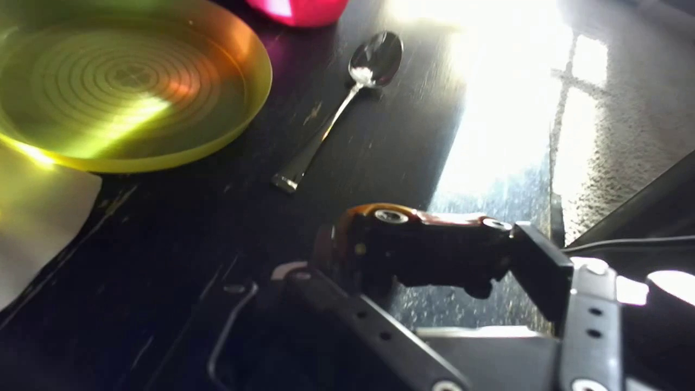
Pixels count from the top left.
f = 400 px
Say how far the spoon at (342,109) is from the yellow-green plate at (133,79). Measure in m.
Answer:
Somewhere around 0.15 m.
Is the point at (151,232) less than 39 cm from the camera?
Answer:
yes
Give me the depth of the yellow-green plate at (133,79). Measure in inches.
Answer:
The yellow-green plate at (133,79) sits about 11 in away.
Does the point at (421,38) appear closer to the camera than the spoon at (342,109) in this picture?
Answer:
no
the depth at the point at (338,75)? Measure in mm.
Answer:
354 mm from the camera.
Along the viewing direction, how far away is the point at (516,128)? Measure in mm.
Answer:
Maybe 375 mm.
